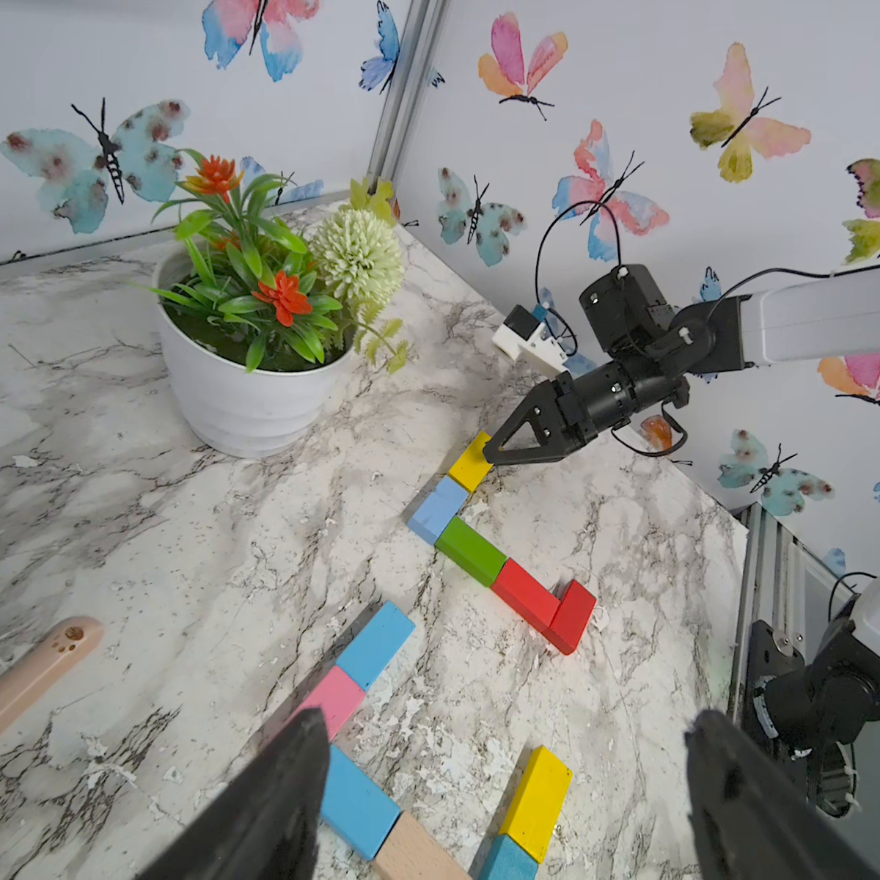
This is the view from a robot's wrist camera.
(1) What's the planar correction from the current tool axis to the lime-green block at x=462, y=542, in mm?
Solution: 38 mm to the left, 178 mm down
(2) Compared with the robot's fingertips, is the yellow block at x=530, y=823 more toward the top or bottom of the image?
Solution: Bottom
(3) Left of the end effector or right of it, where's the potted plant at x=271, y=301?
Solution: Left
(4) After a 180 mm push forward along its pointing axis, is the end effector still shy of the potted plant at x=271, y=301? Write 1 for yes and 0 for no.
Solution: 1
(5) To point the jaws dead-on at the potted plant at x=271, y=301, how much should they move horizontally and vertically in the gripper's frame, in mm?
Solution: 141 mm to the left, 28 mm up
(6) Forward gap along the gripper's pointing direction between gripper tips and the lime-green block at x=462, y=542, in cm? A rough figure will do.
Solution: 29 cm
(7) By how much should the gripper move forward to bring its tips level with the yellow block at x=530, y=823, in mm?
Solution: 129 mm
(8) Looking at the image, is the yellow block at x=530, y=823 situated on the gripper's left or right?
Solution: Right
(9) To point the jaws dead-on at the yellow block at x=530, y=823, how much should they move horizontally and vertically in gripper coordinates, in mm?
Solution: 17 mm to the right, 275 mm down
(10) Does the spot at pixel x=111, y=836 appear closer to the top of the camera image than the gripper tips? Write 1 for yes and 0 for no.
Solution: 0
